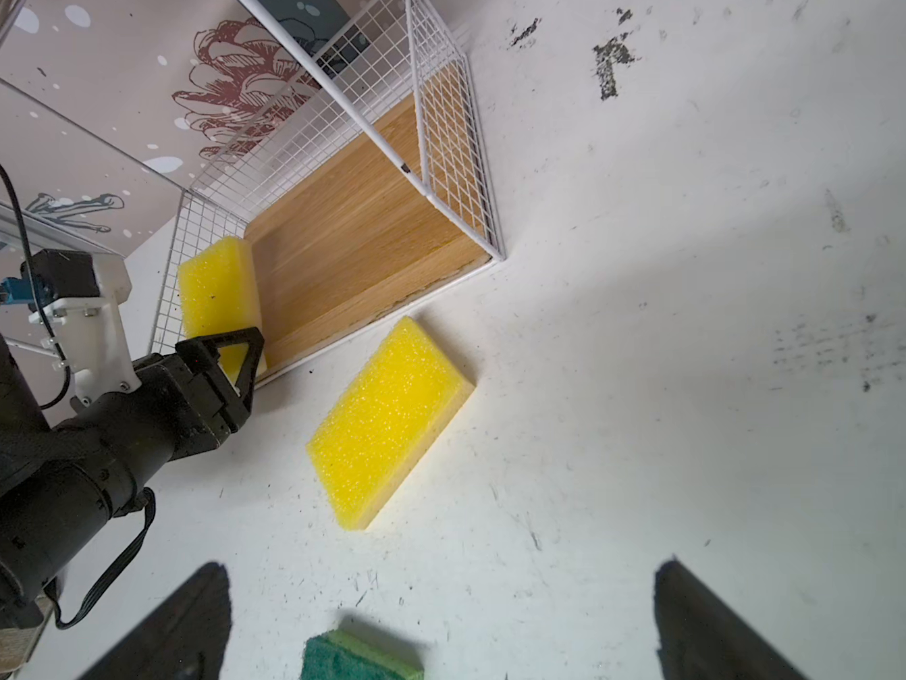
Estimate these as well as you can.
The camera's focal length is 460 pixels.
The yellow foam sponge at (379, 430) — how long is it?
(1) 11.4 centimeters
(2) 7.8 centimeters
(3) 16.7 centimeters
1
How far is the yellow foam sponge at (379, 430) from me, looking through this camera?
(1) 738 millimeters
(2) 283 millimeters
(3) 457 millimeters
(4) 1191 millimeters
2
